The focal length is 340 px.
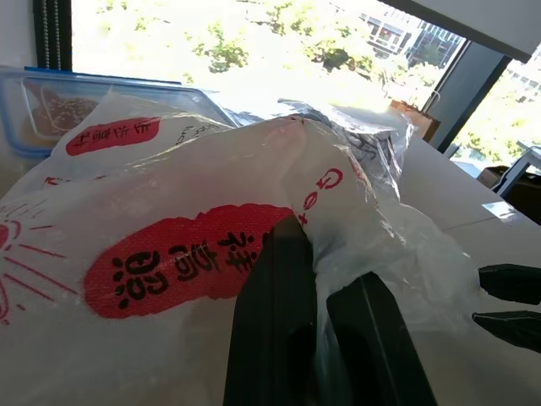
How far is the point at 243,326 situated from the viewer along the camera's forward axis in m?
0.061

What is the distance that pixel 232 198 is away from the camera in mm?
106

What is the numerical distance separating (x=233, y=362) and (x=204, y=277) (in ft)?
0.125

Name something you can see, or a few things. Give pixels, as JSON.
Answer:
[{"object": "tall window", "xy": [254, 42]}]

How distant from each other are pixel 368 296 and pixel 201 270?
48 millimetres

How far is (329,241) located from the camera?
76 mm

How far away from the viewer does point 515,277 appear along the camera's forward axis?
0.218m

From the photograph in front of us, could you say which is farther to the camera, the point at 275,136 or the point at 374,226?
the point at 275,136

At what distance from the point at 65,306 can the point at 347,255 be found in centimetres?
7.5

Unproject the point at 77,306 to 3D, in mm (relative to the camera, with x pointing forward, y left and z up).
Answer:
(87, 51, -27)

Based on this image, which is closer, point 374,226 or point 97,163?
point 374,226

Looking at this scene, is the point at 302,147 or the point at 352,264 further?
the point at 302,147

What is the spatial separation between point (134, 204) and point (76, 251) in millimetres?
21

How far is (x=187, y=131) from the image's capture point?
0.487 feet

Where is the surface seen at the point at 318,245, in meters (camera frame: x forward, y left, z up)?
(0.077, -0.011, -0.009)

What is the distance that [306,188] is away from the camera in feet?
0.315

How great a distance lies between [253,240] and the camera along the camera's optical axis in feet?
0.327

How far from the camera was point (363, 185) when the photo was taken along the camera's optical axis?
85 mm
